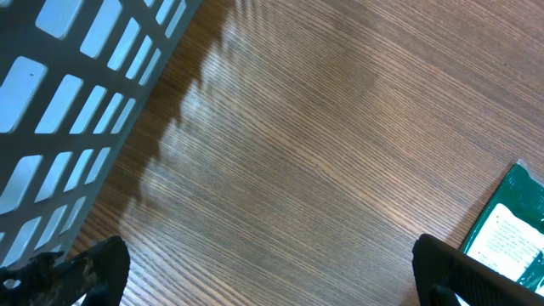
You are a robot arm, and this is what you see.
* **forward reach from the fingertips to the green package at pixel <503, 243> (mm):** 108
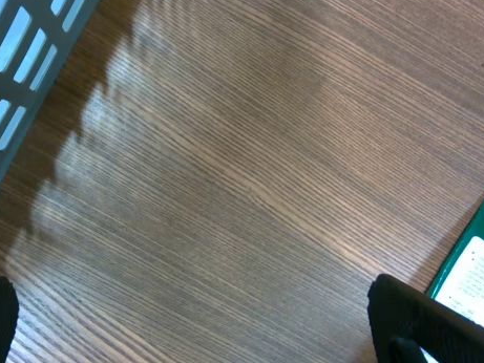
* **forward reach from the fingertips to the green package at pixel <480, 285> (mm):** 117
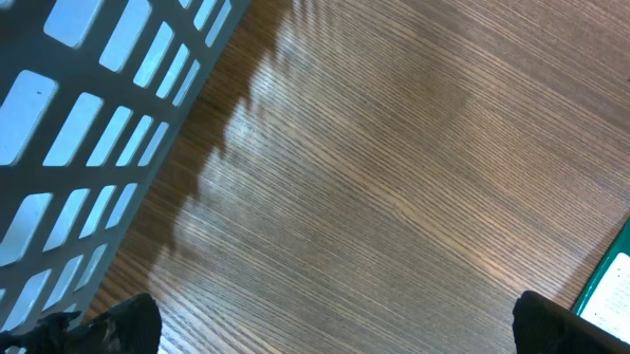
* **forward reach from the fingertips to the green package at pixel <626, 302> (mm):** 108
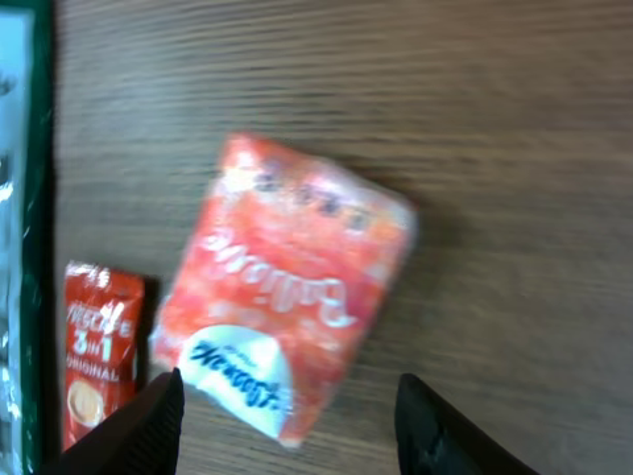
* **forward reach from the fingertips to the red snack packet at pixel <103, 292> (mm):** 60
